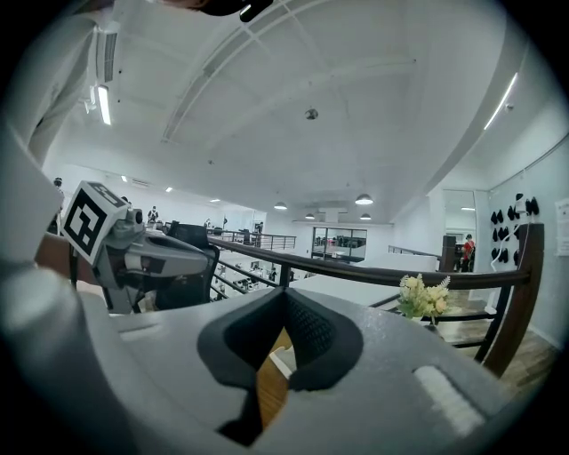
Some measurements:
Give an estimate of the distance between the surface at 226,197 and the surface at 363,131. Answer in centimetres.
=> Approximately 450.1cm.
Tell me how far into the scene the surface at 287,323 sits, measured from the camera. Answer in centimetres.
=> It's about 9.2cm away.
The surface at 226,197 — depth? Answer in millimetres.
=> 4590mm from the camera.
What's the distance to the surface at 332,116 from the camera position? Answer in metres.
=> The surface at 332,116 sits about 2.123m away.
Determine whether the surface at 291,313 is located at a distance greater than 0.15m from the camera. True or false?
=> False
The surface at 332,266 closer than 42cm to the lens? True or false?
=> False
